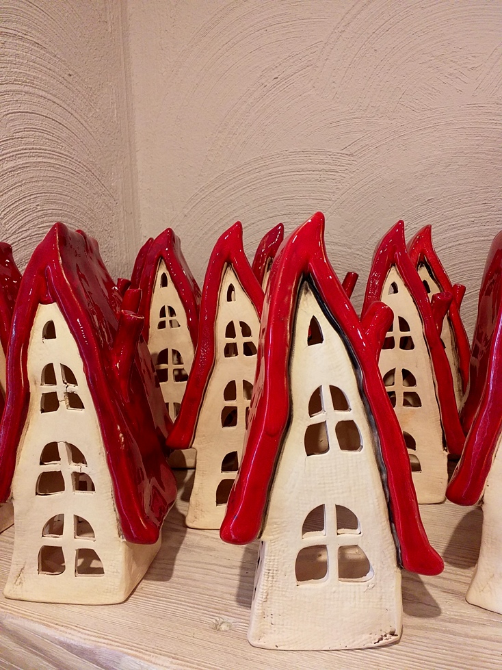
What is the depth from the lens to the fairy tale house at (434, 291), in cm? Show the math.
Edge pixels: (417, 232), (467, 388)
Real span across the view ≈ 19.7 cm
Apparent span = √((467 − 417)² + (388 − 232)²) = 164 px
Focal length ≈ 500 px
Depth = focal length × real span ÷ apparent span = 500 × 19.7 ÷ 164 = 60.1 cm
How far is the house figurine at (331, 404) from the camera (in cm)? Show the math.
Edge pixels: (300, 225), (389, 644)
Real span across the view ≈ 27.4 cm
Apparent span = √((389 − 300)² + (644 − 225)²) = 428 px
Depth = focal length × real span ÷ apparent span = 500 × 27.4 ÷ 428 = 32.0 cm
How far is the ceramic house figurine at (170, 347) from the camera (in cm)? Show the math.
Edge pixels: (146, 241), (194, 466)
Real span across the view ≈ 26.5 cm
Apparent span = √((194 − 146)² + (466 − 241)²) = 230 px
Depth = focal length × real span ÷ apparent span = 500 × 26.5 ÷ 230 = 57.6 cm
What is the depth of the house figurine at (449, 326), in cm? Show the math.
Edge pixels: (410, 239), (463, 403)
Real span across the view ≈ 20.7 cm
Apparent span = √((463 − 410)² + (403 − 239)²) = 172 px
Depth = focal length × real span ÷ apparent span = 500 × 20.7 ÷ 172 = 60.2 cm
